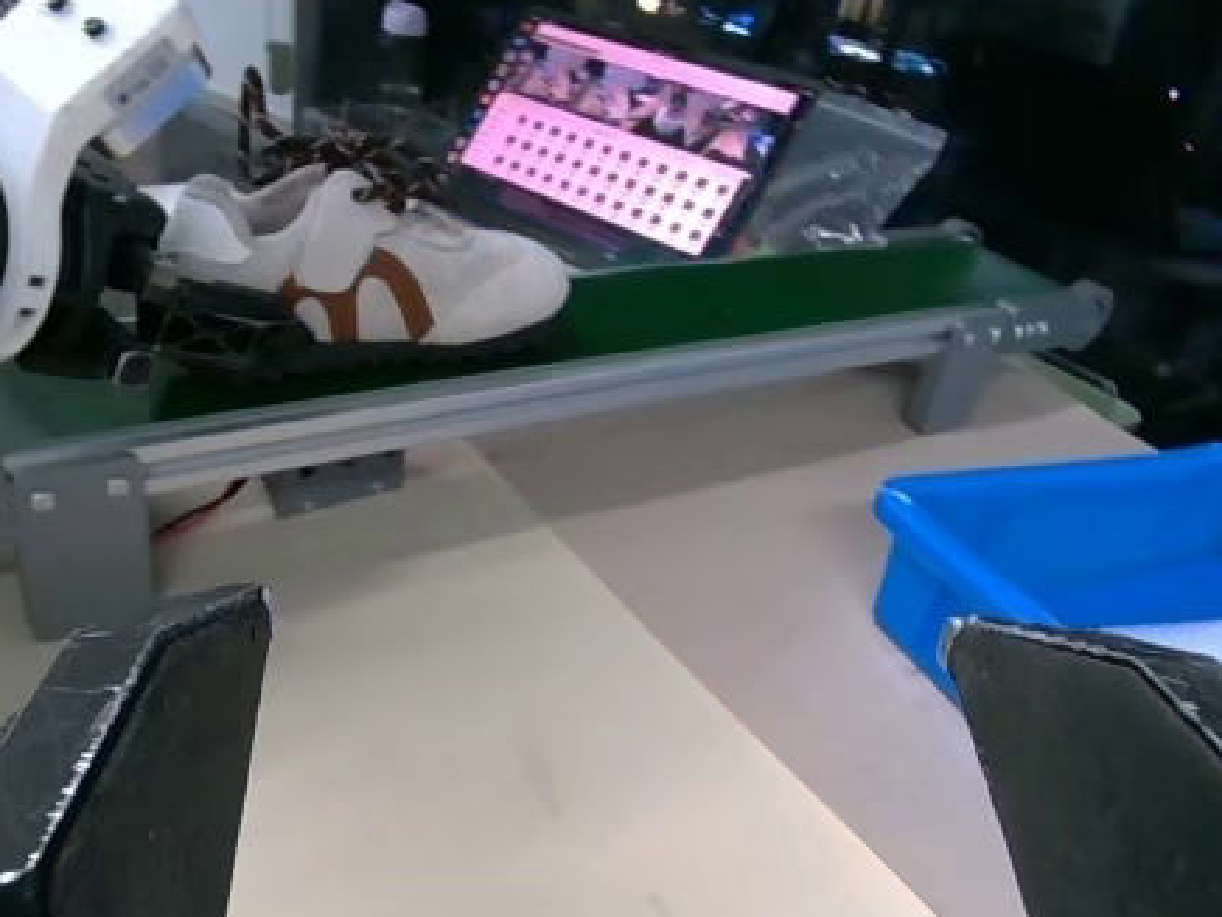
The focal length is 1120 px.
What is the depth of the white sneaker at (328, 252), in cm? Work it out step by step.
Physical span ≈ 15.3 cm
Endpoints: (166, 188), (531, 333)
Apparent span = √((531 − 166)² + (333 − 188)²) = 393 px
Depth = focal length × physical span / apparent span = 1120 × 15.3 / 393 = 43.6 cm
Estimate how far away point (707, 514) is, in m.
0.52
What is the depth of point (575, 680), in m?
0.41
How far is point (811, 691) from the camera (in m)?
0.42
